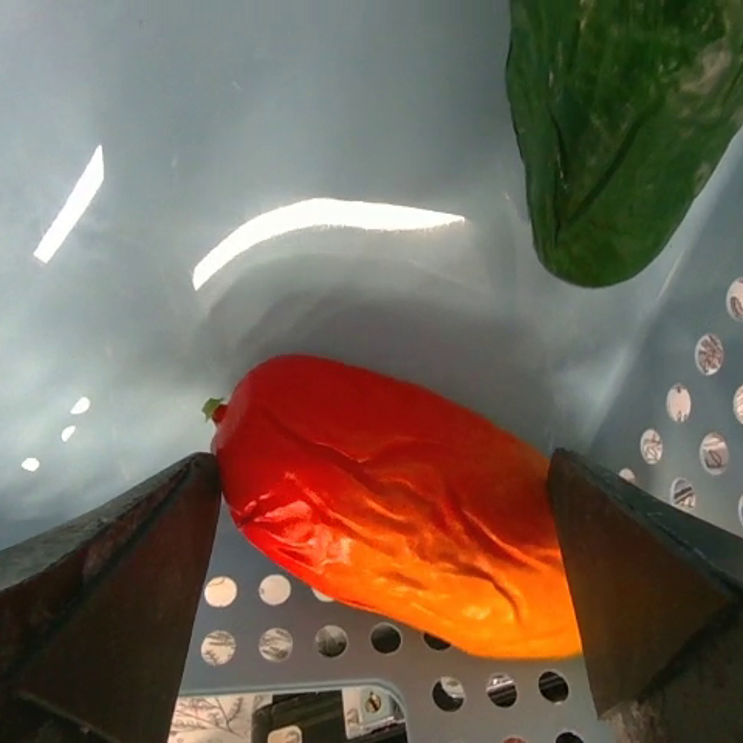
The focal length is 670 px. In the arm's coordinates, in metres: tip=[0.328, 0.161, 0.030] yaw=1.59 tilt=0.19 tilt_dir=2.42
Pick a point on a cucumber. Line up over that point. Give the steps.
Cucumber: at (638, 73)
Going straight down, the gripper lands at: (383, 461)
Error right in the image ≈ 0.033 m
Error up in the image ≈ 0.085 m
Image right, in the arm's axes = (cos(yaw), sin(yaw)) = (cos(1.59), sin(1.59)) = (-0.019, 1.000)
Image up, in the arm's axes = (-sin(yaw), cos(yaw)) = (-1.000, -0.019)
Move = error right * image right + error up * image up = 0.033 * (-0.019, 1.000) + 0.085 * (-1.000, -0.019) = (-0.086, 0.031) m
Goal = tip + move = (0.328, 0.161) + (-0.086, 0.031) = (0.242, 0.192) m
Length of the move = sqrt((-0.086)^2 + 0.031^2) = 0.091 m
Lined up before the move (within 0.02 m)? 0.091 >= 0.02, so no
